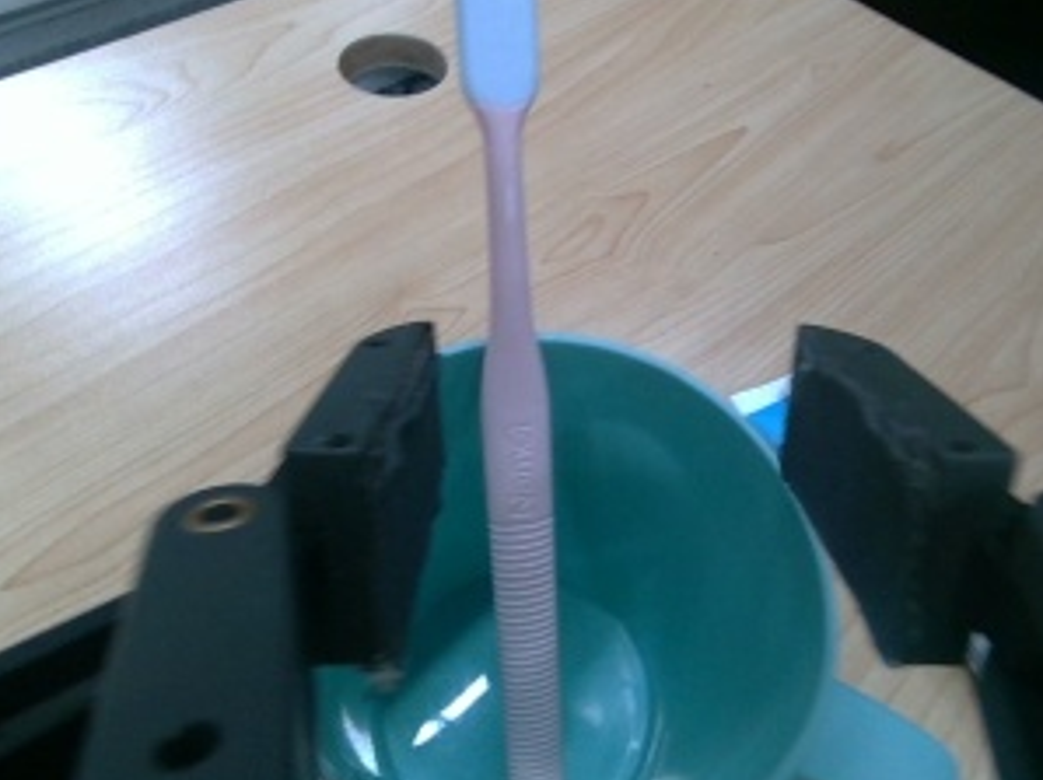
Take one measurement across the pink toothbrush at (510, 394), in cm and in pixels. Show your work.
Actual span: about 1.1 cm
Endpoints: (484, 396), (547, 393)
Span in pixels = sqrt((547 - 484)^2 + (396 - 393)^2) = 63 px
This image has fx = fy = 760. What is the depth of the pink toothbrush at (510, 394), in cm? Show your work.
Distance = focal length * actual span / span in pixels = 760 * 1.1 / 63 = 13.3 cm
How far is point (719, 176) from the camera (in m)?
0.329
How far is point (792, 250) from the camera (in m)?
0.307
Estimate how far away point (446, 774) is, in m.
0.186
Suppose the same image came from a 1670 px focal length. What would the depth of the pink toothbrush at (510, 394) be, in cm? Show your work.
Distance = focal length * actual span / span in pixels = 1670 * 1.1 / 63 = 29.2 cm
